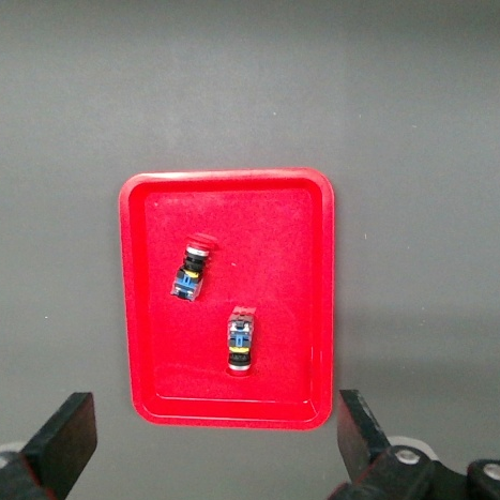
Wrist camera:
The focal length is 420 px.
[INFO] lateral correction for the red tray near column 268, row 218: Right.
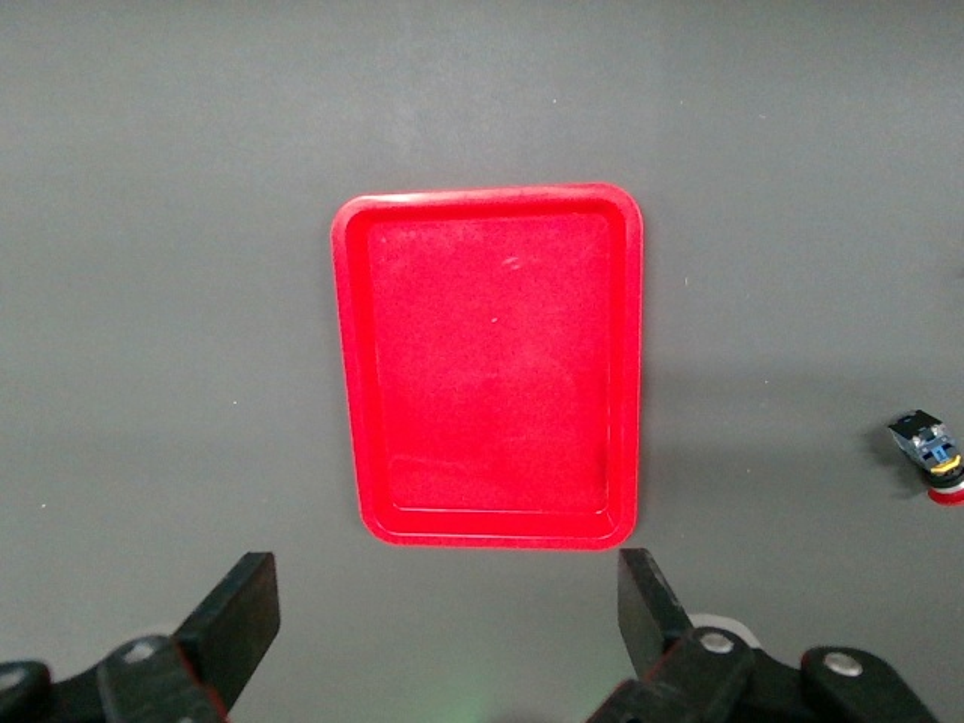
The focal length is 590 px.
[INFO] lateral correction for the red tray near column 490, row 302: Right.
